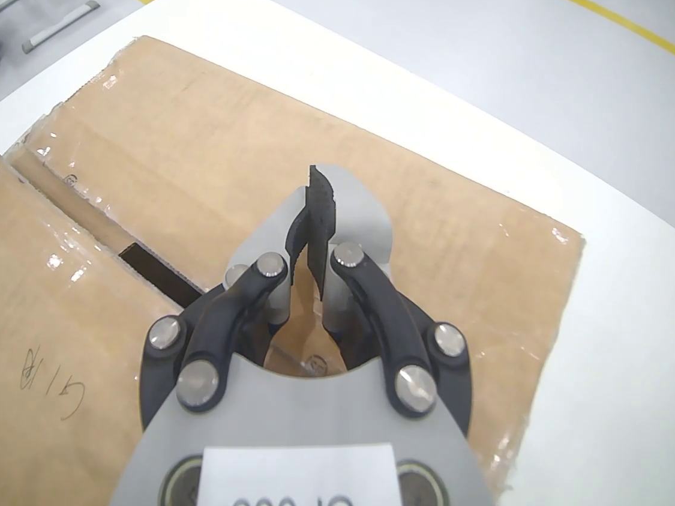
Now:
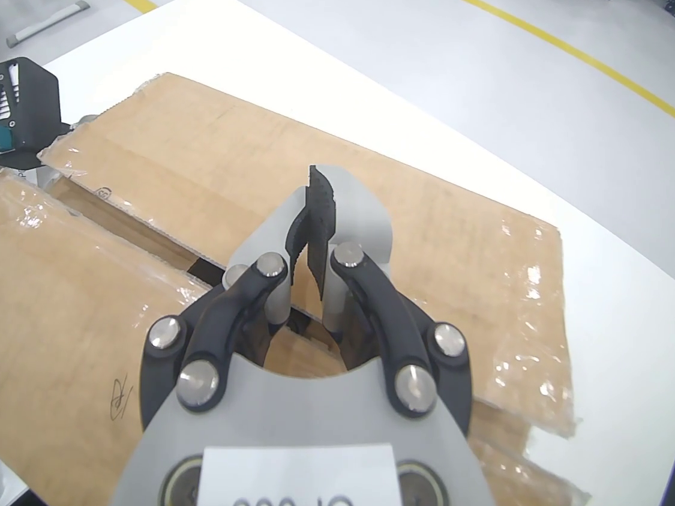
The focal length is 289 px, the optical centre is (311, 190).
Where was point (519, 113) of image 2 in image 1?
[554, 87]
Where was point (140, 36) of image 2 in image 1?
[138, 32]
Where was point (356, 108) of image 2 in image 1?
[375, 95]
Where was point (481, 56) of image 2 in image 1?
[509, 26]
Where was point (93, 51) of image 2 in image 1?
[91, 51]
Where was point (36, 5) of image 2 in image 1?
[48, 9]
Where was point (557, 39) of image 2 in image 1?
[593, 3]
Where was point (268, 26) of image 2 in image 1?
[273, 9]
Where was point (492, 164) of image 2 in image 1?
[537, 153]
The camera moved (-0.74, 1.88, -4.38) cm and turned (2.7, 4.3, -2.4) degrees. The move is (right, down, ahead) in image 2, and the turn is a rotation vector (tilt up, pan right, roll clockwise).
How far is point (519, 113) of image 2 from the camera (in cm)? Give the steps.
In image 1: (554, 87)
Lens distortion: too large to triangulate
Estimated depth ~ 126.0 cm
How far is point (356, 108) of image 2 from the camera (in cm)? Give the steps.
In image 1: (375, 95)
Lens distortion: small
With the camera's turn undone = (375, 95) rotated by (-2.7, -4.3, 2.4) degrees = (355, 113)
Disparity in y = 113 - 108 = 5 px, too small to triangulate
Estimated depth ~ 43.8 cm
